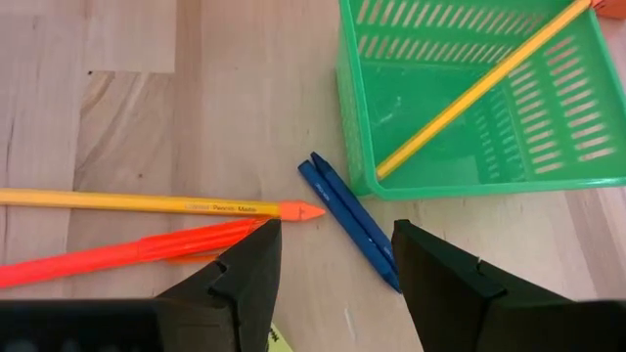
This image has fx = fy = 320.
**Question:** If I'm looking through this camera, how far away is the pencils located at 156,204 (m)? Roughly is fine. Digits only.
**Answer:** 0.16

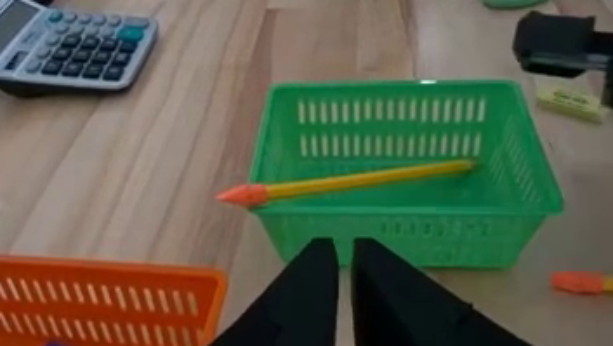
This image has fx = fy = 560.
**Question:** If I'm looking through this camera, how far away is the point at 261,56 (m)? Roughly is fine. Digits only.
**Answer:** 0.50

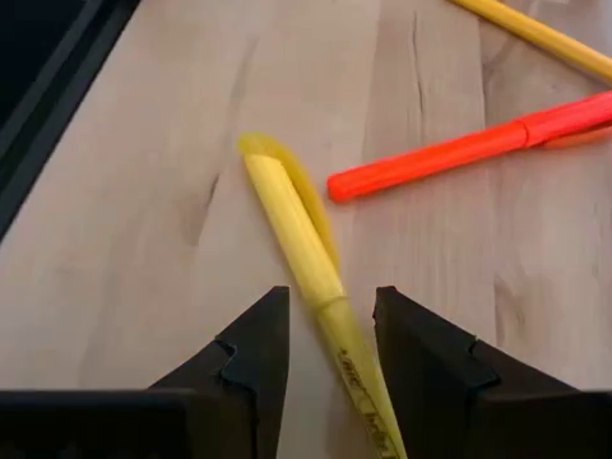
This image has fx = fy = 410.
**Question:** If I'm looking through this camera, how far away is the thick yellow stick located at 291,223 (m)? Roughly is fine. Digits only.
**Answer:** 0.12

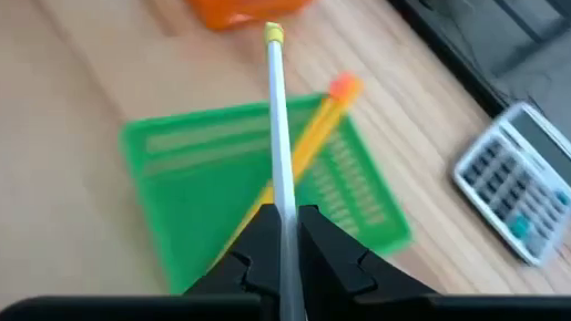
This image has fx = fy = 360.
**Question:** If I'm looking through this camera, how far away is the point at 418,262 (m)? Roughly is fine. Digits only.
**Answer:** 0.30

